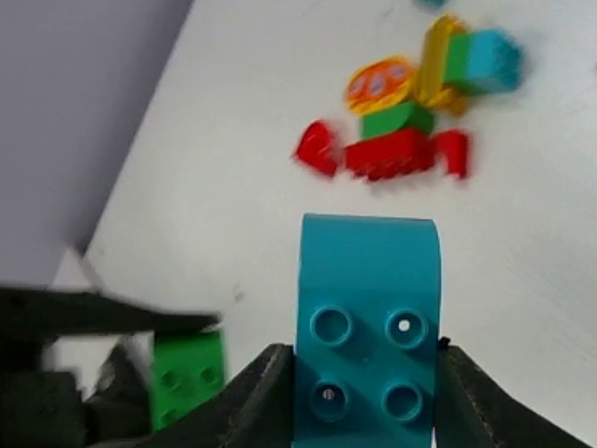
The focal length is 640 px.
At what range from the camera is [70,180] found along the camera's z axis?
806 mm

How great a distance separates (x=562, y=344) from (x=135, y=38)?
0.595 m

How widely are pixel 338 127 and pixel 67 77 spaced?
14.46 inches

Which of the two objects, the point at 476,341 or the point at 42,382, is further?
the point at 476,341

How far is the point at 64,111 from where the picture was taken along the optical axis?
0.760 m

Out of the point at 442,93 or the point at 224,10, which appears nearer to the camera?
the point at 442,93

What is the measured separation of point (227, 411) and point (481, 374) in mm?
48

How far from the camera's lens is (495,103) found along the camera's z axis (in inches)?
16.68

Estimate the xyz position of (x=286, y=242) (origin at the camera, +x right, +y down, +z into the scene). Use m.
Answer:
(-0.009, 0.016, 0.552)

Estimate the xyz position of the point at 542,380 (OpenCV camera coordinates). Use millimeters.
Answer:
(145, 93, 363)

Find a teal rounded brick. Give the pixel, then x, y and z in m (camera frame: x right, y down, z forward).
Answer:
(369, 344), at (0.015, 0.026, 0.136)

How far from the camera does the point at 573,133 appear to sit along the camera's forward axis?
1.244 ft

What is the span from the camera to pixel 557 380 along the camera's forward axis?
35.7 cm

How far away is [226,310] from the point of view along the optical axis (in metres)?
0.594

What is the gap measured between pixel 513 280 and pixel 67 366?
608 mm

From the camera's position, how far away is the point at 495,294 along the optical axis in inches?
15.63

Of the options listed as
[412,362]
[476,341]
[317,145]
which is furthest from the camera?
[317,145]

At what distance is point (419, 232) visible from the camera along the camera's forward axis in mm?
144
